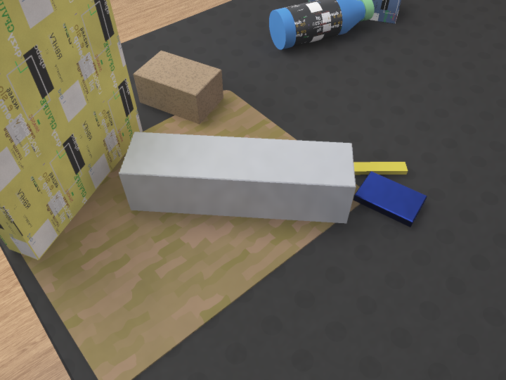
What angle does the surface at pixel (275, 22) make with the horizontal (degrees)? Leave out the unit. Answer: 90
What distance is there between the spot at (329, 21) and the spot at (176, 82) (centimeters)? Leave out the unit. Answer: 23.5
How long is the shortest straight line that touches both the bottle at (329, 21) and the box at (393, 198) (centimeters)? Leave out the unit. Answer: 23.1
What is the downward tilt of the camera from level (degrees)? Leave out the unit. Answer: 49
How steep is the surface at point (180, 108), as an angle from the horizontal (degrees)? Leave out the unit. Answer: 90
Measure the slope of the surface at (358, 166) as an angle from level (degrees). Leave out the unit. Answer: 0
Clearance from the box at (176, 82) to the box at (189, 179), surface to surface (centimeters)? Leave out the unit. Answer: 7.3
